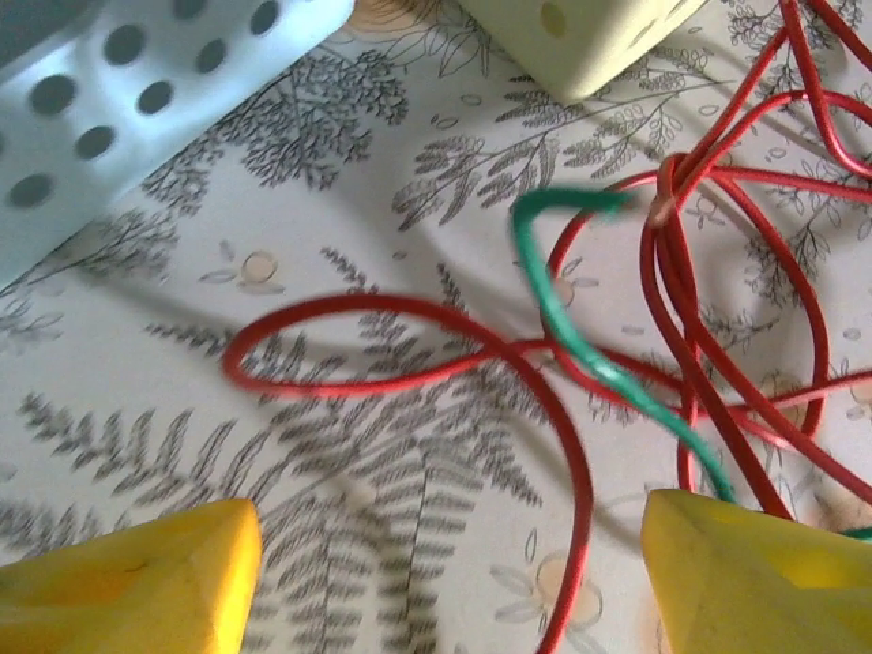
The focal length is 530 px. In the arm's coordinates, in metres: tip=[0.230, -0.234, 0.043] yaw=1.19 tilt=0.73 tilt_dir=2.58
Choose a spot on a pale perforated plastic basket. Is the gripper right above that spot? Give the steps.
Pale perforated plastic basket: pixel (113, 82)
Spot straight below the gripper: (432, 511)
Error right in the image ≈ -0.062 m
Error up in the image ≈ 0.076 m
Image right, in the arm's axes = (cos(yaw), sin(yaw)) = (cos(1.19), sin(1.19)) = (0.372, 0.928)
Image up, in the arm's axes = (-sin(yaw), cos(yaw)) = (-0.928, 0.372)
Move = error right * image right + error up * image up = -0.062 * (0.372, 0.928) + 0.076 * (-0.928, 0.372) = (-0.094, -0.029) m
Goal = tip + move = (0.230, -0.234) + (-0.094, -0.029) = (0.136, -0.263) m
Distance to move = sqrt((-0.094)^2 + (-0.029)^2) = 0.098 m
Lined up (within 0.02 m)? 0.098 >= 0.02, so no
